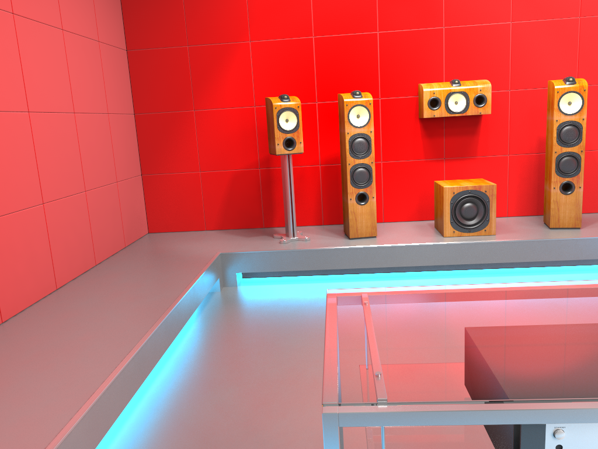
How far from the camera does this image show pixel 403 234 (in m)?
3.84

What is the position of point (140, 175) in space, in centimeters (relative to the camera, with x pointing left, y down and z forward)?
(132, -41, 432)

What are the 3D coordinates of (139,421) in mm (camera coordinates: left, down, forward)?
(626, 773, 2038)

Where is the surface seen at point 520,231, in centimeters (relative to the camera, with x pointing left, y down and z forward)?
(-157, 5, 369)

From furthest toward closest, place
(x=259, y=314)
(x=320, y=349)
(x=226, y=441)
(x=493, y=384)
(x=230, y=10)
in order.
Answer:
(x=230, y=10)
(x=259, y=314)
(x=320, y=349)
(x=226, y=441)
(x=493, y=384)

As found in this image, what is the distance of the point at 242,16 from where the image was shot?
4038 mm

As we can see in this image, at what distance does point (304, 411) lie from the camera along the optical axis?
80.2 inches

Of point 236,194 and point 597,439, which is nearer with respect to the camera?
point 597,439

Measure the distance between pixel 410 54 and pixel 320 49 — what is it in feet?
2.27

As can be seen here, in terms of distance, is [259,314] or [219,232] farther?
[219,232]

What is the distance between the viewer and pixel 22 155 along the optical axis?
271cm

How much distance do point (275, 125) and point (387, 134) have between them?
1017mm

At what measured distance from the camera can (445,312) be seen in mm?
1132

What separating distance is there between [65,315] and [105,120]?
5.54 ft

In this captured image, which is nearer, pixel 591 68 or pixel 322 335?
pixel 322 335

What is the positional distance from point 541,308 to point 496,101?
10.8 feet

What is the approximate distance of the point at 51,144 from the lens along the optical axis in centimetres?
299

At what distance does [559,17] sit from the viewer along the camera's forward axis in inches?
153

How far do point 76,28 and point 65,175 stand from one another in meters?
1.00

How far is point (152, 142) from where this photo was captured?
428cm

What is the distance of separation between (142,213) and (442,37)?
2.78 m

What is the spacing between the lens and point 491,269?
3.68 m

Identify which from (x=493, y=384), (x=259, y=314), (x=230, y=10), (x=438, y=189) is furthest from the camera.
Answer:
(x=230, y=10)
